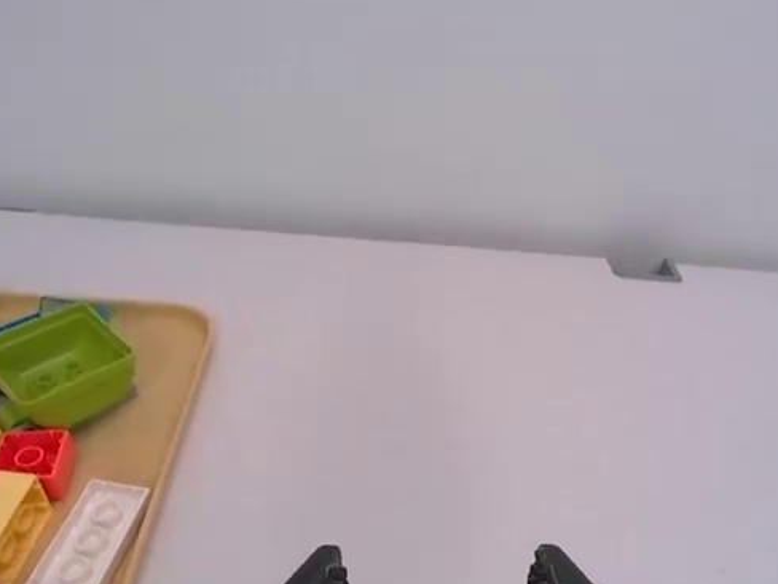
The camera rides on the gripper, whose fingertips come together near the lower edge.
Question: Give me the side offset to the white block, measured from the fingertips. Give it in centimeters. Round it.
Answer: 17 cm to the left

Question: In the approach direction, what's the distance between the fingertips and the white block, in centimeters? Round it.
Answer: 16 cm

